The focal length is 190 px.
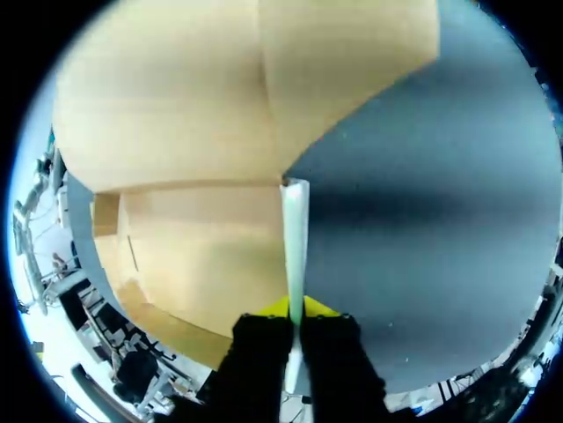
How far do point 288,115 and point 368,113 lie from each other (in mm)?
47

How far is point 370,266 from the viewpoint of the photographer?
0.11 meters

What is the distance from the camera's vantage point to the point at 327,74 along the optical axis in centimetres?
8.4

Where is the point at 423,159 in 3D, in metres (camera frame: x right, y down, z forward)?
(0.080, -0.040, 0.087)

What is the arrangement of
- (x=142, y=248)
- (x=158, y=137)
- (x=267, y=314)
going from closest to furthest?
(x=267, y=314) < (x=158, y=137) < (x=142, y=248)

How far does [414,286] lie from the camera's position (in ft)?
0.34

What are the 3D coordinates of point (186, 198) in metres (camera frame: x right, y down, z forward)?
(-0.076, -0.019, 0.115)

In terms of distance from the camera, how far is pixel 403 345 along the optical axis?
0.12 metres

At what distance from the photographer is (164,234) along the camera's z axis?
0.13 meters

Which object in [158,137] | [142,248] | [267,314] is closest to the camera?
[267,314]

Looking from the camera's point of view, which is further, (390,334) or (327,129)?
(390,334)

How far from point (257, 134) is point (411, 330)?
0.18 meters

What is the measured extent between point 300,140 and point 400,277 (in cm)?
10.7

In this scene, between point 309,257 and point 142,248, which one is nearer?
point 309,257

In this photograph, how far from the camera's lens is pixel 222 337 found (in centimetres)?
14.4

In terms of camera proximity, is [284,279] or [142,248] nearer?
[284,279]

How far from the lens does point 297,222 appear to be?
67 mm

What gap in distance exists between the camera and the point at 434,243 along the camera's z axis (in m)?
0.10

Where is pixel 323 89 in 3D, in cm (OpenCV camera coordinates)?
(1.7, -7.8, 8.4)

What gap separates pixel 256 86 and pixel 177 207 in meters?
0.10

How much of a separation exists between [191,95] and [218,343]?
0.20 meters

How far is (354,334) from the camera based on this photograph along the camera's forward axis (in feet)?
0.21

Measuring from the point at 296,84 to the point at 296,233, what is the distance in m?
0.08
